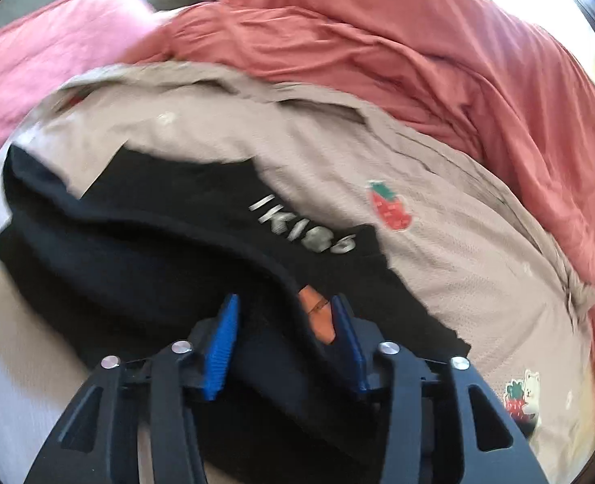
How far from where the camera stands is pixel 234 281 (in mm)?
145

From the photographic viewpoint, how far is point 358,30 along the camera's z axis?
0.29m

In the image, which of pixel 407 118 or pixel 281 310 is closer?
pixel 281 310

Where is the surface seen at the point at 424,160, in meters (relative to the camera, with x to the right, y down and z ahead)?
(0.186, -0.117, 0.316)

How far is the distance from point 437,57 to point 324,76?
0.672ft

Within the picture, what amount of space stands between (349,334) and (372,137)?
30.8 cm

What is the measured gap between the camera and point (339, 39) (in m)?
0.30

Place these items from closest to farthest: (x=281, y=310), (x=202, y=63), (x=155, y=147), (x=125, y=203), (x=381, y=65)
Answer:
(x=281, y=310)
(x=125, y=203)
(x=155, y=147)
(x=381, y=65)
(x=202, y=63)

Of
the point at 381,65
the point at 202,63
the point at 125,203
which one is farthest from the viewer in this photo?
the point at 202,63

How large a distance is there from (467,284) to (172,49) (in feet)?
2.43

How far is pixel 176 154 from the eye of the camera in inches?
9.39

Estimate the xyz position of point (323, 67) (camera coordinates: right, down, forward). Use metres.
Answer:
(0.045, -0.276, 0.322)

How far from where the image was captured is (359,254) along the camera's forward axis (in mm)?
209

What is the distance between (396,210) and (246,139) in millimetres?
188

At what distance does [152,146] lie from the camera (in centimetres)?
24.5

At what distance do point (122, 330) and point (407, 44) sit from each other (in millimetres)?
507

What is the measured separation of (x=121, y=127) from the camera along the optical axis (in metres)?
0.26

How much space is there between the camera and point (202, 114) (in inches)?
11.48

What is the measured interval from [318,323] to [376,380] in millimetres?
98

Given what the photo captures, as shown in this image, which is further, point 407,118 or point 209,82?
point 407,118

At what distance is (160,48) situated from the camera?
41.2cm

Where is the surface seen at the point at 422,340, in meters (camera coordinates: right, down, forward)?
(0.100, 0.079, 0.169)

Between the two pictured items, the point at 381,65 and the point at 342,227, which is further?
the point at 381,65
